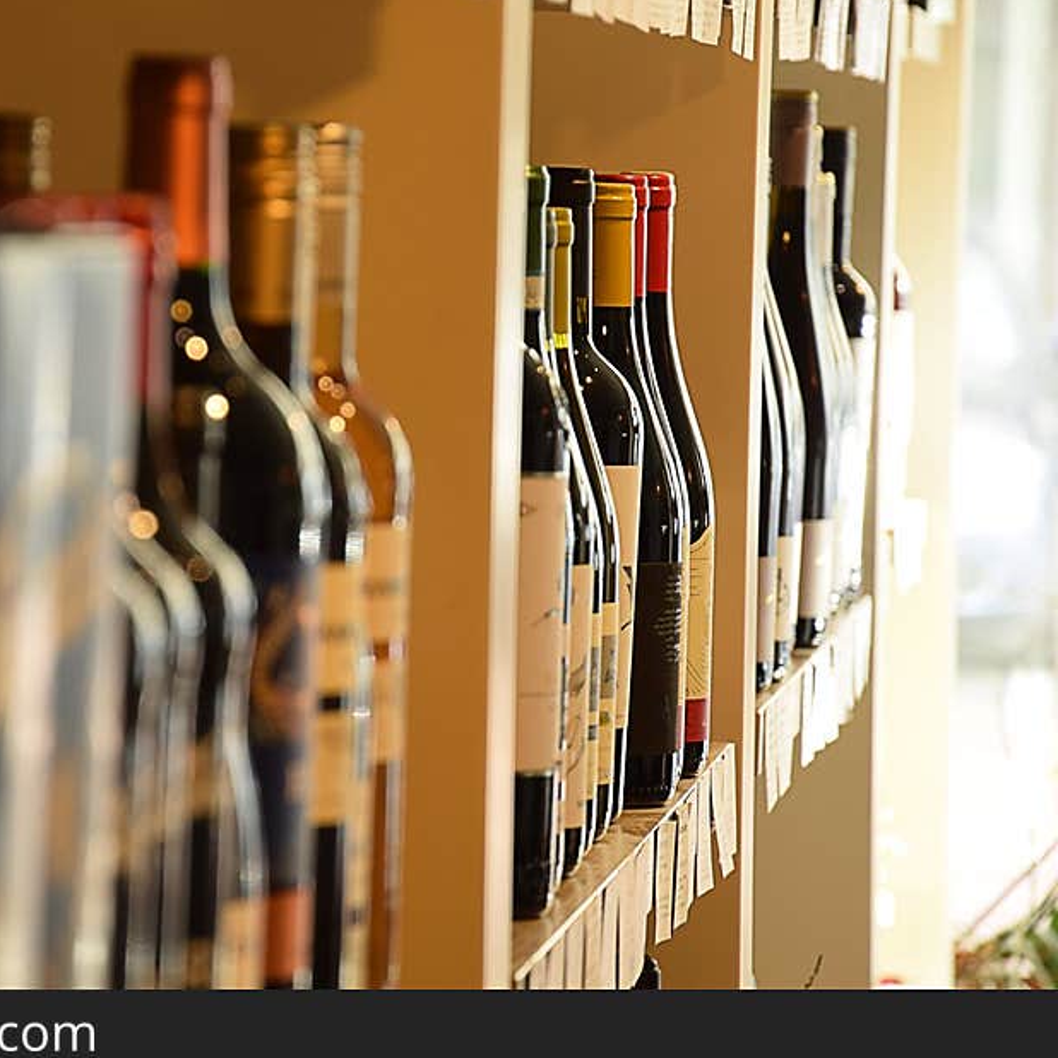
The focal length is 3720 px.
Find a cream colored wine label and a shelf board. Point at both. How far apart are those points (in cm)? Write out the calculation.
Cream colored wine label: at (541, 622), depth ≈ 159.7 cm
Shelf board: at (600, 872), depth ≈ 169.1 cm
Offset in the image plane ≈ 12.2 cm
Depth offset = 169.1 − 159.7 = 9.4 cm
Distance = √(offset in the image plane² + depth offset²) = √(12.2² + 9.4²) = 15.4 cm
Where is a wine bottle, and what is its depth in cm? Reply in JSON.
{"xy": [243, 468], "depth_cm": 118.8}
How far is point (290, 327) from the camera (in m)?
1.212
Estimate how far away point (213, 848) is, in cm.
114.1
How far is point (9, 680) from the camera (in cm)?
95.1
